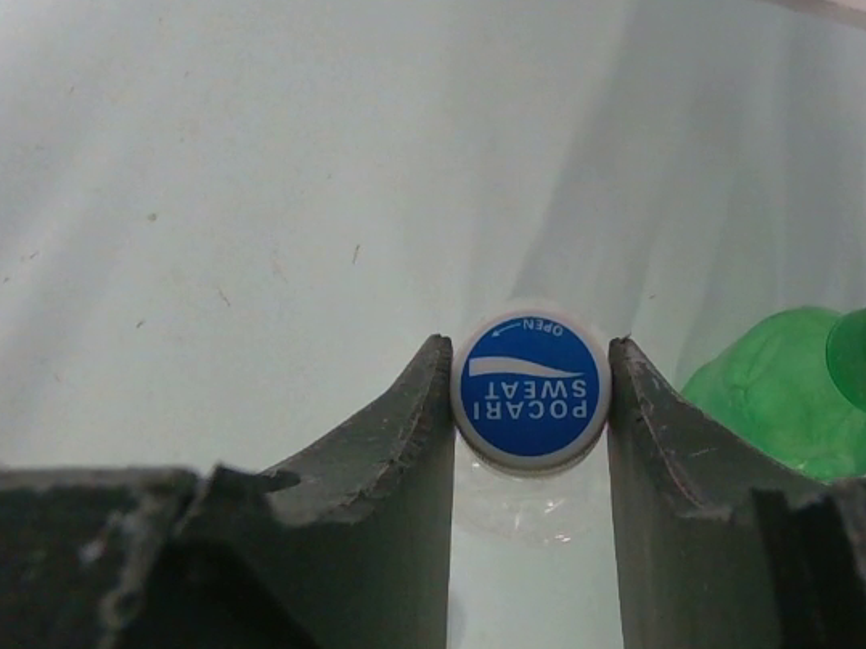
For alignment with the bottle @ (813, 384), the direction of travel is right.
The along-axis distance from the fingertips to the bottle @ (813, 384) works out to 2.5 cm.
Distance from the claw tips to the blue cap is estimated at 3.2 cm.
